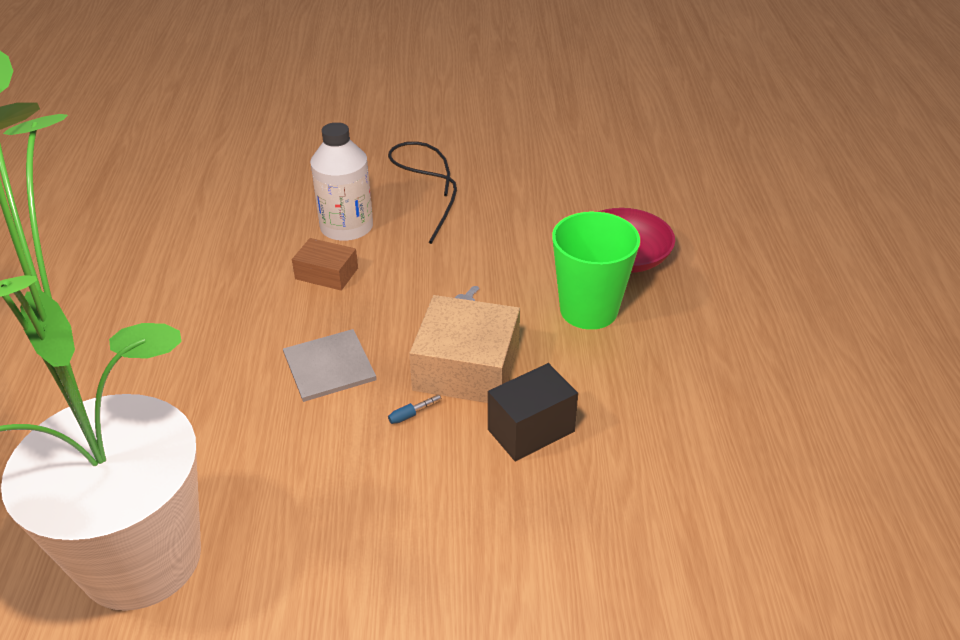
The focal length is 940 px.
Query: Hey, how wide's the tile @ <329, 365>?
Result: ~7.4 centimeters
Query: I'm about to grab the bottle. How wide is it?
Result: ~6.0 centimeters
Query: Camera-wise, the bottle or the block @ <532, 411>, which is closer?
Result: the block
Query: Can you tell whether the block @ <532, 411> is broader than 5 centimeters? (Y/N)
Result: Y
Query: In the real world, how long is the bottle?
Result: ~13.7 centimeters
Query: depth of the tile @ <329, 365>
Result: ~93.8 centimeters
